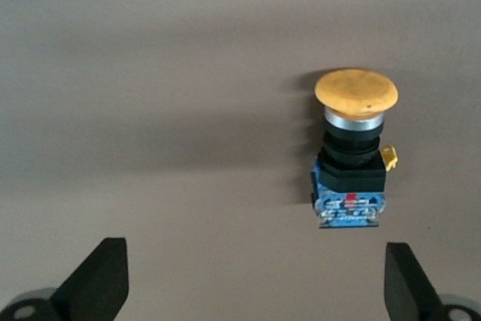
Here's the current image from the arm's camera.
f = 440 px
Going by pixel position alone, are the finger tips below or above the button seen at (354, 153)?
Below.

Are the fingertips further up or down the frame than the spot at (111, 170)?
Down.

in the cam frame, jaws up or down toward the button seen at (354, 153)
Up.

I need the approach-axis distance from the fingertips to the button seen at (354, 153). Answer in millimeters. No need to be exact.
Around 47 mm.

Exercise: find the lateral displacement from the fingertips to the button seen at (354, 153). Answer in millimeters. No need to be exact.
44 mm right.

